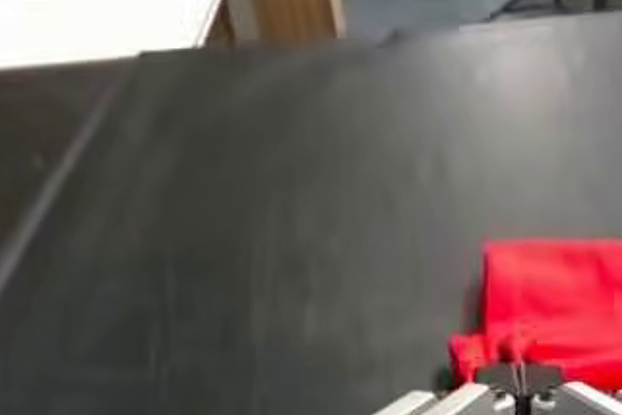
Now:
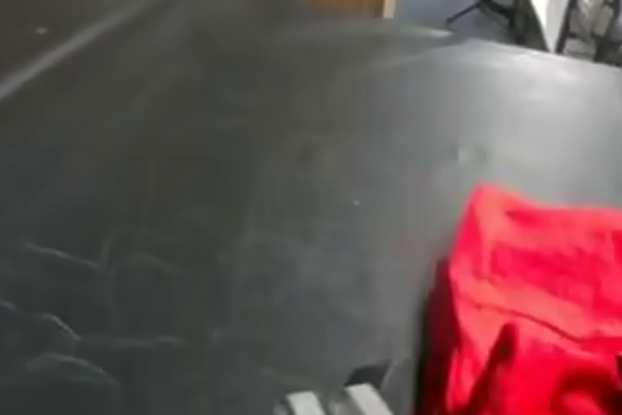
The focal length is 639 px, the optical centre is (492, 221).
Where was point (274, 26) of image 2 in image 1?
[231, 80]
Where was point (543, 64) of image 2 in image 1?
[482, 39]
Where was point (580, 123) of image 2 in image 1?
[525, 95]
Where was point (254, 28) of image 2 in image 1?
[214, 88]
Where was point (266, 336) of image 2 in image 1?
[293, 394]
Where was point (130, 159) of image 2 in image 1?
[147, 266]
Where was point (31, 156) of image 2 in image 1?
[70, 288]
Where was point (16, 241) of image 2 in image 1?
[84, 370]
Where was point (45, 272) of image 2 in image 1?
[114, 390]
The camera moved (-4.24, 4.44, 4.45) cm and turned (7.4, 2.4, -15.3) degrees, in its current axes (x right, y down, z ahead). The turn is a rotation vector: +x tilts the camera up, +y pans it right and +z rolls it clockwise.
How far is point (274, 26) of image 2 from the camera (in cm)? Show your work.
Match in image 1: (231, 80)
Lens distortion: small
Corrected for the turn = (231, 80) rotated by (-7.4, -2.4, 15.3) degrees = (242, 96)
Disparity in y = 96 − 26 = 70 px
Pixels from centre = 96 − 221 = -125 px
Depth = (focal length × move down − pixels from centre × move ahead) ÷ disparity = (639 × 4.44 − (-125) × 4.45) ÷ 70 = (2837.16 − (-556.25)) ÷ 70 = 3393.41 ÷ 70 = 48.5 cm
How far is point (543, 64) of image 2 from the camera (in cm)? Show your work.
Match in image 1: (482, 39)
Lens distortion: small
Corrected for the turn = (482, 39) rotated by (-7.4, -2.4, 15.3) degrees = (492, 125)
Disparity in y = 125 − 64 = 61 px
Pixels from centre = 125 − 221 = -96 px
Depth = (focal length × move down − pixels from centre × move ahead) ÷ disparity = (639 × 4.44 − (-96) × 4.45) ÷ 61 = (2837.16 − (-427.2)) ÷ 61 = 3264.36 ÷ 61 = 53.5 cm
